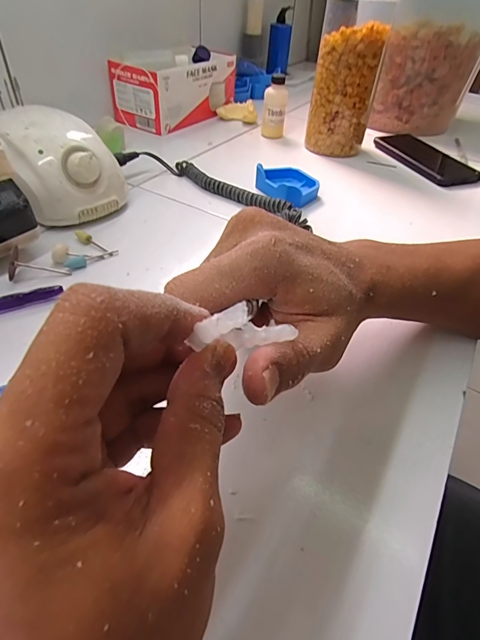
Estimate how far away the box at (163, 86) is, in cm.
64.7
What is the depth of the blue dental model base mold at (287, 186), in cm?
47.5
